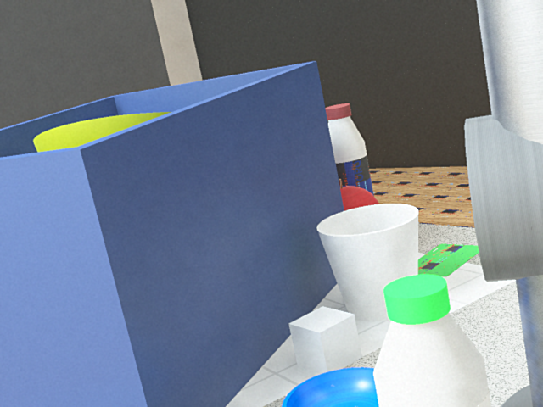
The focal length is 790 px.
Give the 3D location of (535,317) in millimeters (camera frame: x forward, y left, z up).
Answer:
(390, -131, -57)

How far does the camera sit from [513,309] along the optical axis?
0.655 metres

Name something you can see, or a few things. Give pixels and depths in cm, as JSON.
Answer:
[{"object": "cup", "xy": [371, 253], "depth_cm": 65.8}, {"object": "bottle", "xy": [427, 350], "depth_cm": 36.1}, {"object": "block", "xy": [326, 340], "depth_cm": 59.8}, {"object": "card", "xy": [445, 259], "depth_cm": 80.0}]

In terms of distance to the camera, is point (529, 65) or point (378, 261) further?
point (378, 261)

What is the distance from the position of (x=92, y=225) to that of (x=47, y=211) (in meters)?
0.034

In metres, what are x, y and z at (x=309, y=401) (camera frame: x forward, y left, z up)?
(0.551, -0.026, -0.139)

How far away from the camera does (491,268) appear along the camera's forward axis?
378 millimetres

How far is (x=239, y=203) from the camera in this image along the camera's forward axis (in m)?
0.630

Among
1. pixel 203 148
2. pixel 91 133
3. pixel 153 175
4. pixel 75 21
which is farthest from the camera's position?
pixel 75 21

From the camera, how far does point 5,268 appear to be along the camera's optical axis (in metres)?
0.521

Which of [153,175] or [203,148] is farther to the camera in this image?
[203,148]

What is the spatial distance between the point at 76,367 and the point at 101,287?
0.068 m

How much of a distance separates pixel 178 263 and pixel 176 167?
0.068m

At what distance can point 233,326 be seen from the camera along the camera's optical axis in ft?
1.994

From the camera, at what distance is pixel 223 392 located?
0.587 meters

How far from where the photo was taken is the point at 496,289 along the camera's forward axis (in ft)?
2.297

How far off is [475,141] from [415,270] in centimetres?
32.5

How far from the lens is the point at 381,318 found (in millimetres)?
683
